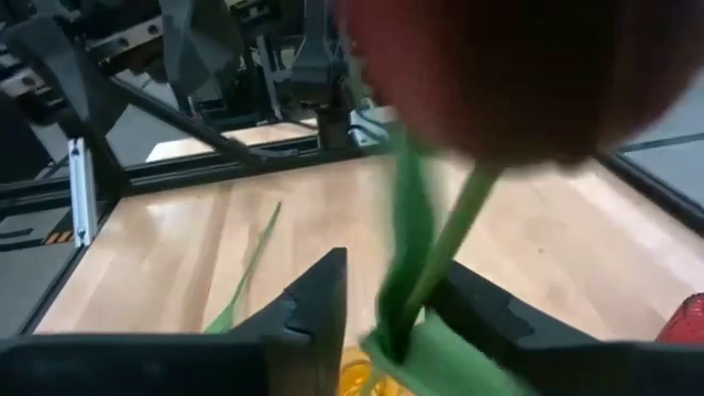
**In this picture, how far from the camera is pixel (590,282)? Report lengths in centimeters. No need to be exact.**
About 35 cm

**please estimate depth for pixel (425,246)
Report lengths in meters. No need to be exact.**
About 0.09 m

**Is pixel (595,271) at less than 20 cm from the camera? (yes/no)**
No

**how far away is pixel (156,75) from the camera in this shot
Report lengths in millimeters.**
About 245 mm

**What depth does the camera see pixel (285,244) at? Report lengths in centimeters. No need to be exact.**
About 44 cm

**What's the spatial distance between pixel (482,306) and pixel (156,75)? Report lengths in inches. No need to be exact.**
About 10 in

